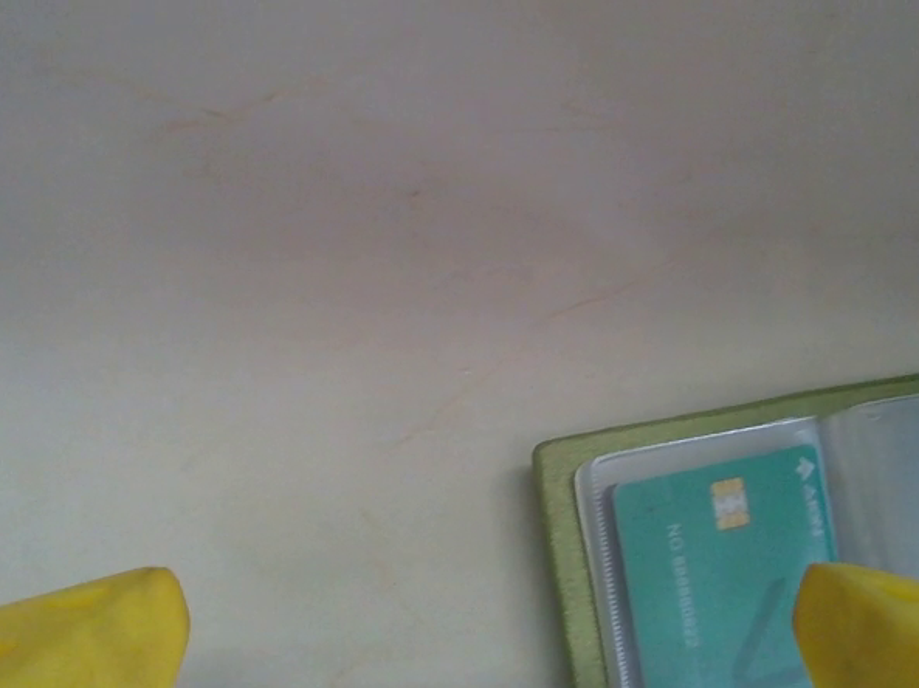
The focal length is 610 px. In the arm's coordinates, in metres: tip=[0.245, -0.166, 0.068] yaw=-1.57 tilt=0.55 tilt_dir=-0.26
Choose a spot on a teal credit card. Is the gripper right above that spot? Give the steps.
Teal credit card: at (719, 541)
Going straight down, the gripper lands at: (454, 535)
Error right in the image ≈ 0.059 m
Error up in the image ≈ -0.001 m
Image right, in the arm's axes = (cos(yaw), sin(yaw)) = (cos(-1.57), sin(-1.57)) = (0.001, -1.000)
Image up, in the arm's axes = (-sin(yaw), cos(yaw)) = (1.000, 0.001)
Move = error right · image right + error up · image up = 0.059 · (0.001, -1.000) + (-0.001) · (1.000, 0.001) = (-0.001, -0.059) m
Target = tip + move = (0.245, -0.166) + (-0.001, -0.059) = (0.244, -0.225) m
Length of the move = √((-0.001)² + (-0.059)²) = 0.059 m
Lined up (within 0.02 m)? 0.059 ≥ 0.02, so no
